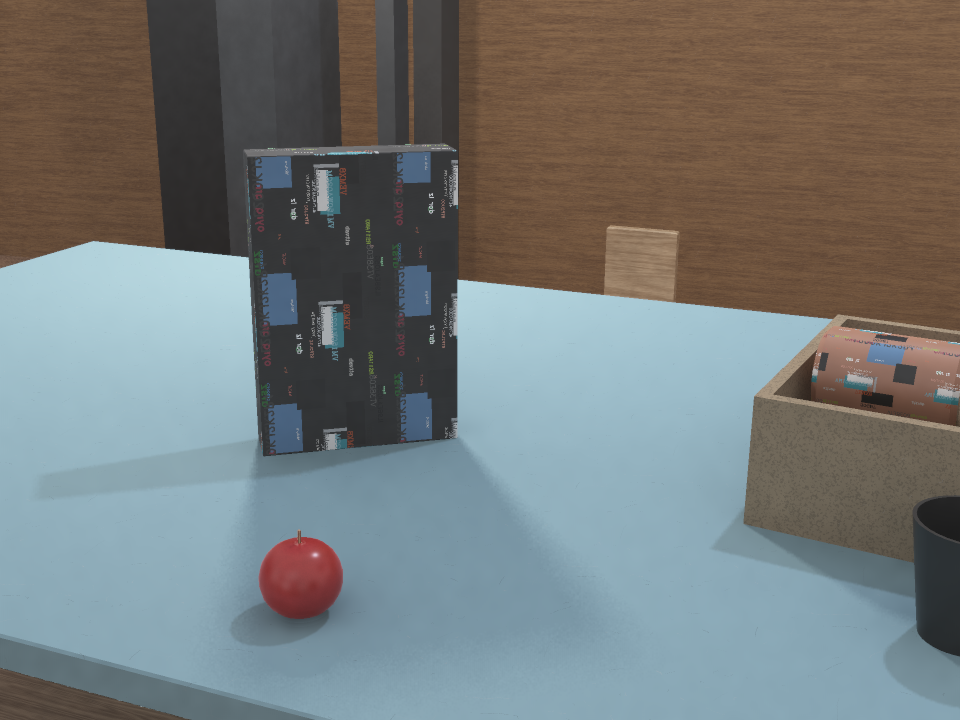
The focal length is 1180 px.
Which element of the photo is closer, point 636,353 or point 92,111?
point 636,353

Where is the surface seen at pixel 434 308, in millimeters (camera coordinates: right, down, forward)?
(-46, -52, 1181)

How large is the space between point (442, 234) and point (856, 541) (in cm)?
48.0

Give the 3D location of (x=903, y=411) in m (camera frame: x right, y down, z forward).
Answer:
(0.373, 0.045, 1.039)

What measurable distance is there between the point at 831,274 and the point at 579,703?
3.331 metres

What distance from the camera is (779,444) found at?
1.006m

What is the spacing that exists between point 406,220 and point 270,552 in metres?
0.398

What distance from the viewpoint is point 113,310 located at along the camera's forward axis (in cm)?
169.2

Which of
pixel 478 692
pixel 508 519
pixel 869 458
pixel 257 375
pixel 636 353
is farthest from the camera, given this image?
pixel 636 353

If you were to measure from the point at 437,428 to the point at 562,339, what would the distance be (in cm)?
39.5

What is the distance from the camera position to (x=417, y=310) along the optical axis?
1.177 m

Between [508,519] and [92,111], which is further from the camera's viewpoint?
[92,111]

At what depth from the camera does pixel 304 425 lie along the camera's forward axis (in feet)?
3.877

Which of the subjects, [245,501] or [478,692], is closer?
[478,692]

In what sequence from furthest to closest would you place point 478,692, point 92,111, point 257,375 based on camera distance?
point 92,111, point 257,375, point 478,692

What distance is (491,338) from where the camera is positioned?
5.163 feet

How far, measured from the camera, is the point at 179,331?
1594 mm

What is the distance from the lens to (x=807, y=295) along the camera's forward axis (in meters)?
3.929

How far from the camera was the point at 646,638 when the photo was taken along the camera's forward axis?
860 millimetres

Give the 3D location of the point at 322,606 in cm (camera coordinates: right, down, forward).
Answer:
(-11.6, 18.1, 86.6)

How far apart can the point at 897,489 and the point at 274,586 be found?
50.7 cm

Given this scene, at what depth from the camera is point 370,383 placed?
1.187 m

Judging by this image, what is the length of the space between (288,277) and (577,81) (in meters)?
2.979
